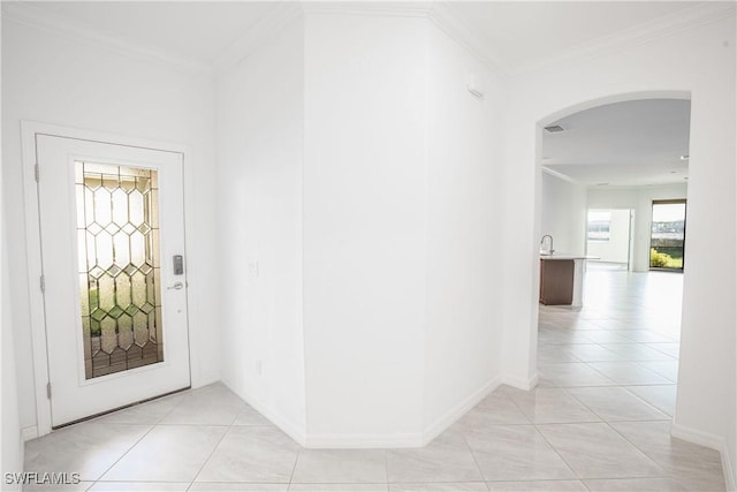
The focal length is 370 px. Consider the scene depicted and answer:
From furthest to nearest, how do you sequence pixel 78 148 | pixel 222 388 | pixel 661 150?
1. pixel 661 150
2. pixel 222 388
3. pixel 78 148

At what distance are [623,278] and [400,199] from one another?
1125cm

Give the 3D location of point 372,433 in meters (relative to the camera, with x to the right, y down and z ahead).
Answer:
(0.03, 1.28, 2.54)

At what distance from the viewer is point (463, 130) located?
9.33 feet

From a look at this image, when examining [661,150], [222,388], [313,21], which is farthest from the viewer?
[661,150]

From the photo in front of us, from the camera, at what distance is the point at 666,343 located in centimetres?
475

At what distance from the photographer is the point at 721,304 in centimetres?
245

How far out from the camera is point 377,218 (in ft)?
8.03

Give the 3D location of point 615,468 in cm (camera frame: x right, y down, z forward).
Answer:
(154, 139, 231)

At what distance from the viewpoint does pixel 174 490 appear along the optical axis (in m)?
2.15

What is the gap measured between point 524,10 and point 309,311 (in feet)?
8.26

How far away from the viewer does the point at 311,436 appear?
2527 mm

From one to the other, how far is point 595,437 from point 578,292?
4937 mm

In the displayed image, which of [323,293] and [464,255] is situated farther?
[464,255]

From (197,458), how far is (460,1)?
3438 mm

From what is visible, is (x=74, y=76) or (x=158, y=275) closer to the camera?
(x=74, y=76)

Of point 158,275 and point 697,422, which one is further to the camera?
point 158,275

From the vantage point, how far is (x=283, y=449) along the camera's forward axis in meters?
2.51

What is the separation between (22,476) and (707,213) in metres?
4.62

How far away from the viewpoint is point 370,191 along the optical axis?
7.98ft

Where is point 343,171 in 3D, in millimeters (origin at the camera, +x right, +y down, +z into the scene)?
(-162, -489, 2420)

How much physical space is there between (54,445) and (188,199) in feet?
6.70

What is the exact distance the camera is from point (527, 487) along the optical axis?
2143 mm
